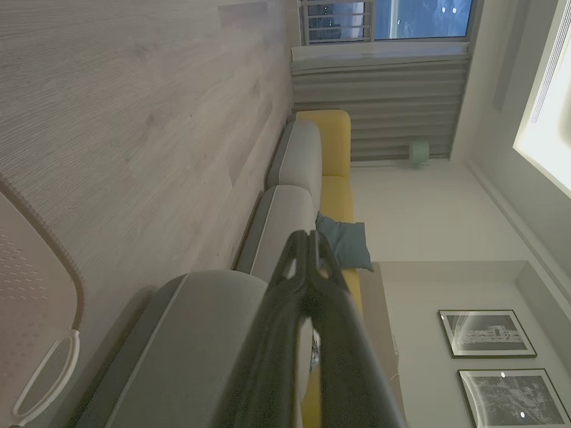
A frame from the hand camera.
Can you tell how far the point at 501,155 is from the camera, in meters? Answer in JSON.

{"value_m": 2.989}

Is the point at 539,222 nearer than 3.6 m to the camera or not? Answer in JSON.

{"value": true}

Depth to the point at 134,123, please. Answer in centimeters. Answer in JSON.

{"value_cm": 76.9}

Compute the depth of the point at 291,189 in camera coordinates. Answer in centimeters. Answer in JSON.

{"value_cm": 188.7}

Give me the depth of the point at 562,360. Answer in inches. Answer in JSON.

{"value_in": 76.6}

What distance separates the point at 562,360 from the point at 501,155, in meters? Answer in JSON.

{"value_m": 2.017}

